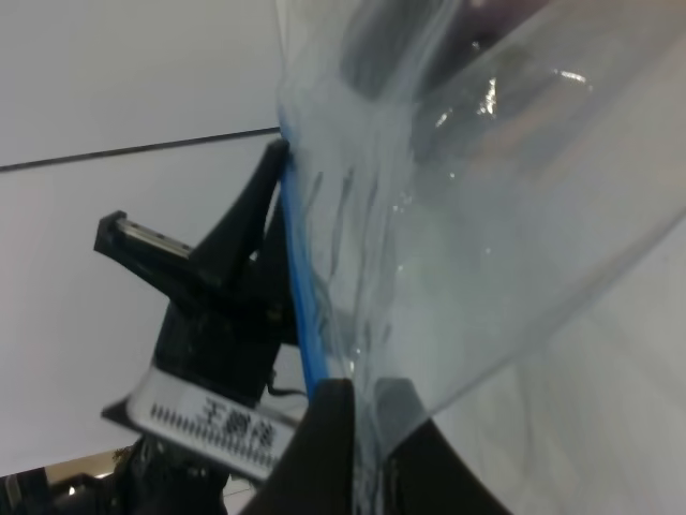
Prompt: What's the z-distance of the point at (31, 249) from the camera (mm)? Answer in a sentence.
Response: The depth of the point at (31, 249) is 558 millimeters.

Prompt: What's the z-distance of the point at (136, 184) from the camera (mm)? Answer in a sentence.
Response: The depth of the point at (136, 184) is 570 millimeters.

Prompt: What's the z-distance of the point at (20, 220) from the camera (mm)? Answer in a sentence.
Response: The depth of the point at (20, 220) is 553 millimeters.

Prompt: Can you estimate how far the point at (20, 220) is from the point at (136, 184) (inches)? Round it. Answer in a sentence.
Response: The point at (136, 184) and the point at (20, 220) are 4 inches apart.

